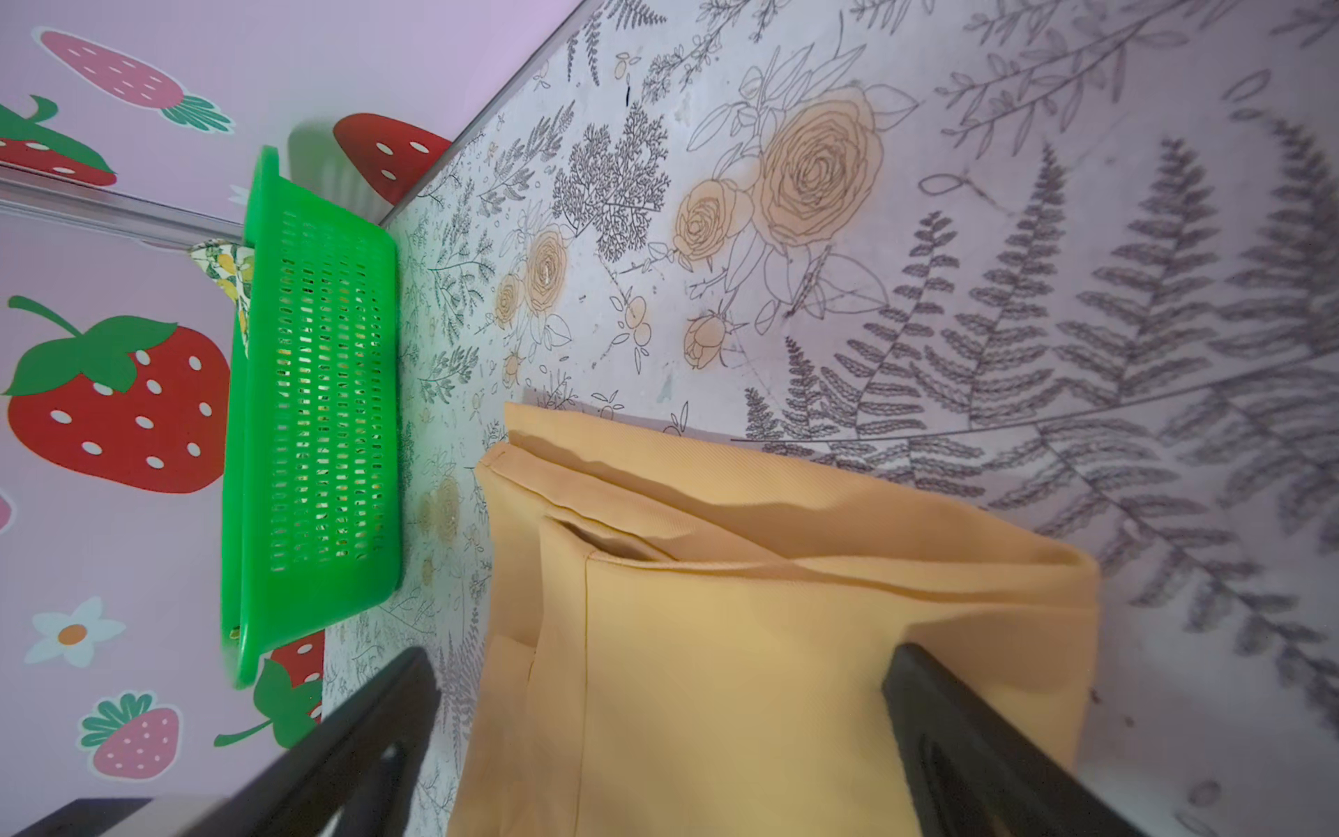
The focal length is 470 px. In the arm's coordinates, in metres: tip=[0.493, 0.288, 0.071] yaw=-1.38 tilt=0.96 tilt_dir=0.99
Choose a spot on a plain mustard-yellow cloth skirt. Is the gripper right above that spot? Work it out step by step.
Plain mustard-yellow cloth skirt: pixel (713, 582)
Going straight down, the gripper lands at: (773, 635)
Gap right in the picture ~ -0.018 m
Gap up in the picture ~ 0.009 m
Picture right, in the arm's axes = (cos(yaw), sin(yaw)) = (cos(-1.38), sin(-1.38)) = (0.190, -0.982)
Picture up, in the arm's axes = (-sin(yaw), cos(yaw)) = (0.982, 0.190)
Move = gap right * picture right + gap up * picture up = -0.018 * (0.190, -0.982) + 0.009 * (0.982, 0.190) = (0.005, 0.019) m
New position = tip + move = (0.493, 0.288) + (0.005, 0.019) = (0.498, 0.307) m
Distance to move = sqrt(0.005**2 + 0.019**2) = 0.01965 m
Lined up (within 0.02 m)? 0.01965 < 0.02, so yes
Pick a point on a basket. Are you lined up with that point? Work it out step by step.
Basket: pixel (309, 466)
Going straight down, the gripper lands at: (773, 635)
Gap right in the picture ~ -0.337 m
Gap up in the picture ~ 0.044 m
Picture right, in the arm's axes = (cos(yaw), sin(yaw)) = (cos(-1.38), sin(-1.38)) = (0.190, -0.982)
Picture up, in the arm's axes = (-sin(yaw), cos(yaw)) = (0.982, 0.190)
Move = gap right * picture right + gap up * picture up = -0.337 * (0.190, -0.982) + 0.044 * (0.982, 0.190) = (-0.021, 0.339) m
New position = tip + move = (0.493, 0.288) + (-0.021, 0.339) = (0.472, 0.627) m
Distance to move = sqrt((-0.021)**2 + 0.339**2) = 0.340 m
Lined up (within 0.02 m)? 0.340 >= 0.02, so no
